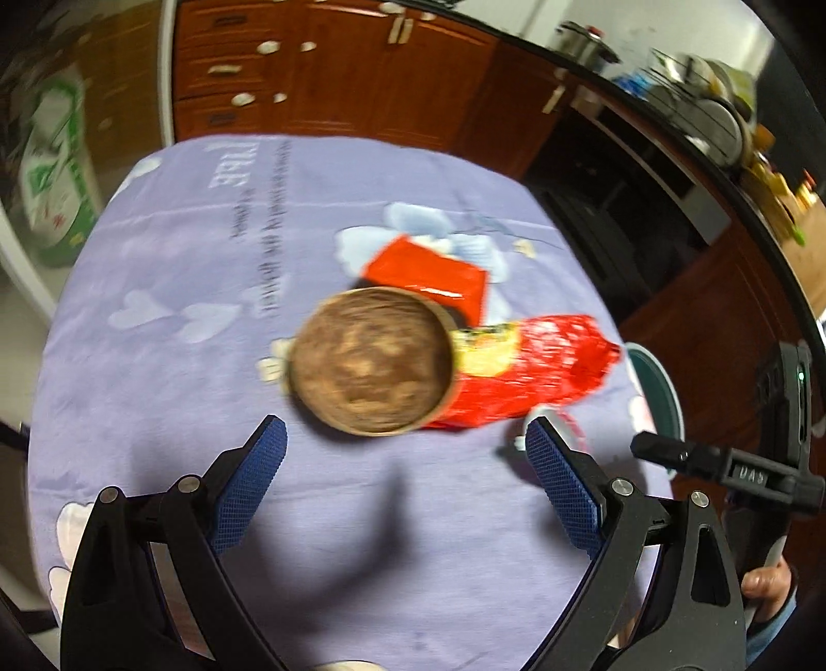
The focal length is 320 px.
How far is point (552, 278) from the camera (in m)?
0.336
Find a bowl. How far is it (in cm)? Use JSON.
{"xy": [371, 362], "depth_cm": 21.5}
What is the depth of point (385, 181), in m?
0.337
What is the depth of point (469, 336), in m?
0.245
